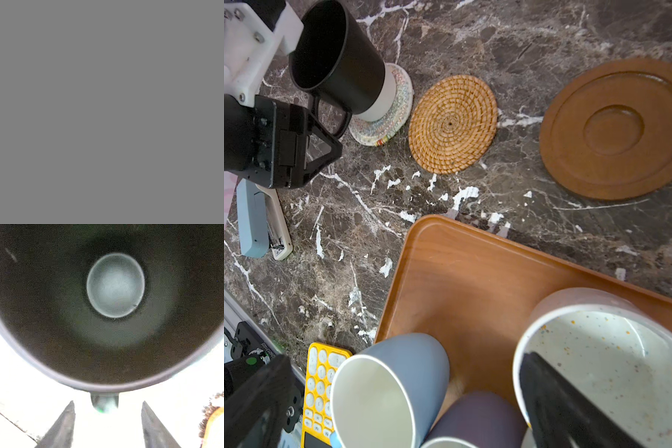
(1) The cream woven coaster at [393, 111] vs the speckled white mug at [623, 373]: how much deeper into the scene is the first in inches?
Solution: 3.8
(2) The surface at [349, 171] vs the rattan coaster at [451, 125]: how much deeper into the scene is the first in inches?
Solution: 2.1
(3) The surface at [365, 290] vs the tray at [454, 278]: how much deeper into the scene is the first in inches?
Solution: 1.7
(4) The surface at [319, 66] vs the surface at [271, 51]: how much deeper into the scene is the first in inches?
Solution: 3.9
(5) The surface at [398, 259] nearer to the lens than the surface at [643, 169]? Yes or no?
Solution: no
